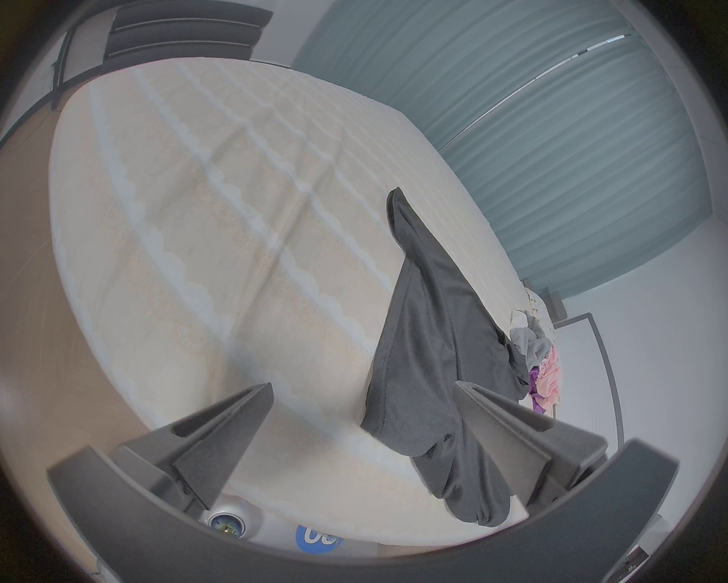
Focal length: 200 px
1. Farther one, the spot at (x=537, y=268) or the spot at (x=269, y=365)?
The spot at (x=537, y=268).
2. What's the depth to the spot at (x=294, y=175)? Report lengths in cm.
Roughly 19.1 cm.
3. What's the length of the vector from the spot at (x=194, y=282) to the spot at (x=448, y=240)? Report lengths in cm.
Roughly 44.0 cm.
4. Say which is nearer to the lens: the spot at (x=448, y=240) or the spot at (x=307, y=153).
The spot at (x=307, y=153).
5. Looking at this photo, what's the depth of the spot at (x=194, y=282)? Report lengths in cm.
Roughly 10.5 cm.
